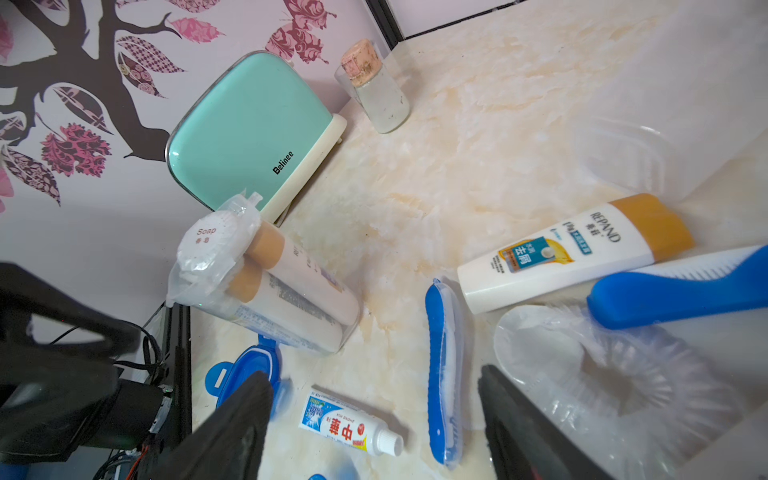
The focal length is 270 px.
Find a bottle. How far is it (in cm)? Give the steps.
Location: (630, 232)
Endpoints: (565, 221), (582, 281)
Apparent size = sqrt((582 - 565)^2 + (281 - 221)^2) = 62 px
Physical size: about 3.7 cm
Depth = focal length * physical size / apparent size = 270 * 3.7 / 62 = 16.1 cm
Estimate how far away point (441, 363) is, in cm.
17.9
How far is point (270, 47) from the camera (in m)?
0.565
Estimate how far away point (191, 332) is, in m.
0.451
